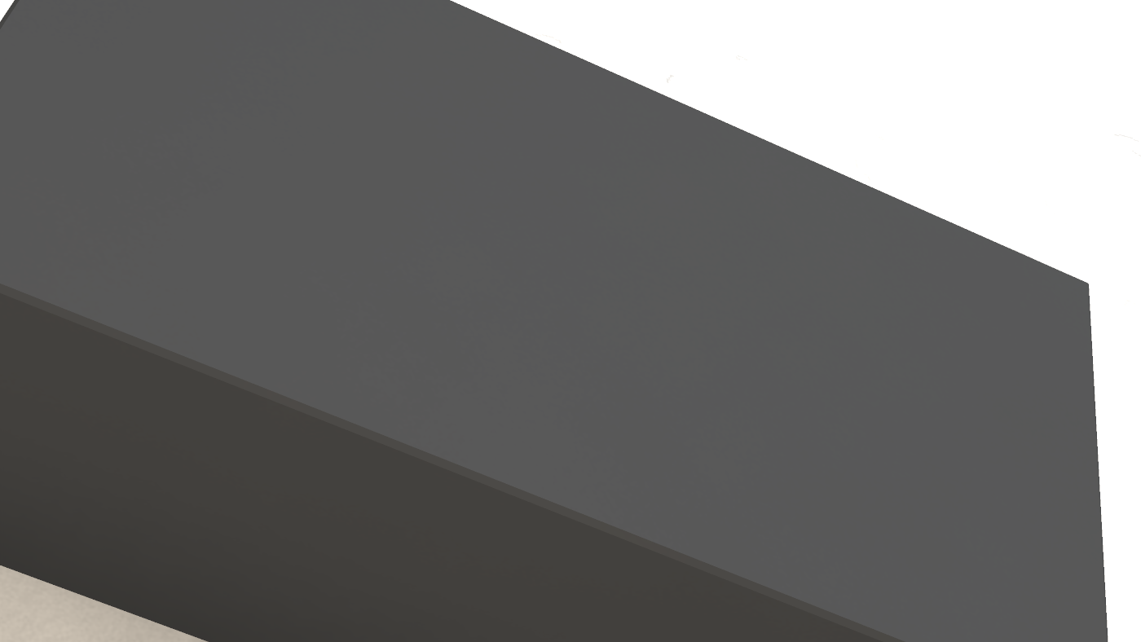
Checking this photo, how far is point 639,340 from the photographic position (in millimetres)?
259

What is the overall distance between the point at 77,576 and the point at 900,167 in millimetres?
229

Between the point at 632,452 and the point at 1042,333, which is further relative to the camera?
the point at 1042,333

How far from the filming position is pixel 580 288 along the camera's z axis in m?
0.26

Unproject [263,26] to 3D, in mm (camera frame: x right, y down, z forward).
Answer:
(-47, -45, 269)

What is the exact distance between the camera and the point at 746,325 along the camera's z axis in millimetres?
270

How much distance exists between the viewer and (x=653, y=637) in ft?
0.82

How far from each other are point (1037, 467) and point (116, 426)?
5.50 inches

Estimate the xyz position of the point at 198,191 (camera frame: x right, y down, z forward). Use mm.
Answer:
(-51, -18, 243)

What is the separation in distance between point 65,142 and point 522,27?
17.1 centimetres

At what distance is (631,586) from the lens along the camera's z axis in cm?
24.3

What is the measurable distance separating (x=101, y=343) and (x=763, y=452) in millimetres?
94

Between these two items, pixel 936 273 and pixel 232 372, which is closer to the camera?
pixel 232 372

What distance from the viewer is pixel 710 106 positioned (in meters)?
0.40

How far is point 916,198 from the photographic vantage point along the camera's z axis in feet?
1.35

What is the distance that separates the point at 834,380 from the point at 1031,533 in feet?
0.12

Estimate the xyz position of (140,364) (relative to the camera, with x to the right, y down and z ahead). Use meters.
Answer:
(-0.055, 0.006, 0.227)

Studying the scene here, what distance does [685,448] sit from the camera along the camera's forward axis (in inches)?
9.80

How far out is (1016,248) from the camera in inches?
16.39

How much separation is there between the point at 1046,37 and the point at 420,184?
273 mm
